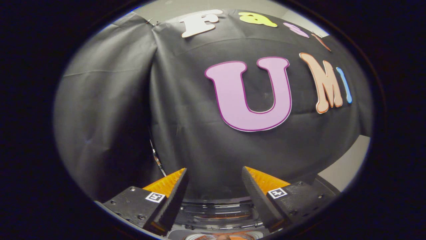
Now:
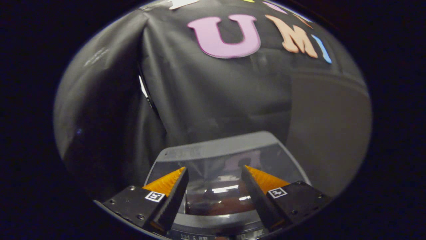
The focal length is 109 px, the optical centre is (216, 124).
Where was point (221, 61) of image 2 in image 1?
[243, 134]
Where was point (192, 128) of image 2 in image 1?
[205, 195]
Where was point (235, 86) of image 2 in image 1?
[255, 163]
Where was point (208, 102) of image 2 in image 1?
[224, 176]
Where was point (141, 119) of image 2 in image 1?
hidden
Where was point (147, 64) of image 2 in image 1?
[156, 134]
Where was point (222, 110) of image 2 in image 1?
[238, 183]
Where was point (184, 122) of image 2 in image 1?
[198, 192]
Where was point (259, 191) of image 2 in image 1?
on the gripper
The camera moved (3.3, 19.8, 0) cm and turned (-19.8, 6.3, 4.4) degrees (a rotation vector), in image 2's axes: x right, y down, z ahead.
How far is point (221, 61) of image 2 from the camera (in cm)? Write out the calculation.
Match in image 1: (243, 134)
Lens distortion: too large to triangulate
Depth ≈ 37.1 cm
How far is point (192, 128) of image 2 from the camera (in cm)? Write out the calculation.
Match in image 1: (205, 195)
Lens distortion: too large to triangulate
Depth ≈ 50.2 cm
